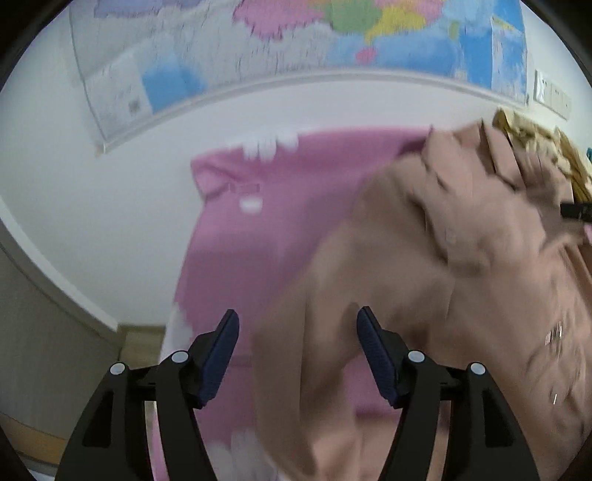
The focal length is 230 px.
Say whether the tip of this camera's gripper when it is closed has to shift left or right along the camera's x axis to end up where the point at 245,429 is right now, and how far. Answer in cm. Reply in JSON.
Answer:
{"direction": "left", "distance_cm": 3.7}

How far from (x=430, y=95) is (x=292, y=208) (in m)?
0.318

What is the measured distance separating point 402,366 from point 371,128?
368 mm

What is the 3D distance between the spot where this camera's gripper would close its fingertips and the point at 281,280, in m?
0.083

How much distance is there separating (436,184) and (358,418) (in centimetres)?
28.8

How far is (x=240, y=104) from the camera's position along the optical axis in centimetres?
29.3

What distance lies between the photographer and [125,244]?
1.682 ft

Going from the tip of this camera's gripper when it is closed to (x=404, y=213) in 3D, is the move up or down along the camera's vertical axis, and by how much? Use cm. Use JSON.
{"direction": "up", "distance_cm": 7.6}

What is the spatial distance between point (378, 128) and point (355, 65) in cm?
11.7

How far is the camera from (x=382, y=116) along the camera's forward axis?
311 millimetres

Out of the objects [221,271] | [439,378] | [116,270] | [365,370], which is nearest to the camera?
[439,378]

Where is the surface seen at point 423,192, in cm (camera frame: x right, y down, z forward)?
(14.9, -7.3, 22.9)

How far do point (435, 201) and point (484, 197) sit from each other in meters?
0.117

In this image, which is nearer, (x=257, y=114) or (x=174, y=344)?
(x=174, y=344)

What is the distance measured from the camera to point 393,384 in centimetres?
6.4

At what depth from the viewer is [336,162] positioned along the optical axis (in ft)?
1.156

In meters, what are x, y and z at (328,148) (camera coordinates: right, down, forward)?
(0.053, -0.173, 0.340)

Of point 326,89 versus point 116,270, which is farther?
point 116,270

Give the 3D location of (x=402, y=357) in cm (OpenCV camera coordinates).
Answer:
(4.0, 3.9, 7.3)

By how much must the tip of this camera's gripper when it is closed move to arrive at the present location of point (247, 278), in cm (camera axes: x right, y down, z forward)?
(-4.6, -1.2, 8.7)

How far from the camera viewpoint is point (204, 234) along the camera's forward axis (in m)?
0.270

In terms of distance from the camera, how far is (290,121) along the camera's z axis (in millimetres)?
320

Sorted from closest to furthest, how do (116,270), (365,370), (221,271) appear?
(365,370), (221,271), (116,270)

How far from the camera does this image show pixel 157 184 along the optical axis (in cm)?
38.7

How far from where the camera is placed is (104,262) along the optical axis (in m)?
0.568

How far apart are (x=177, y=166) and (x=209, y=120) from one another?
113 mm

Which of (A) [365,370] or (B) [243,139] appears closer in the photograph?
(A) [365,370]
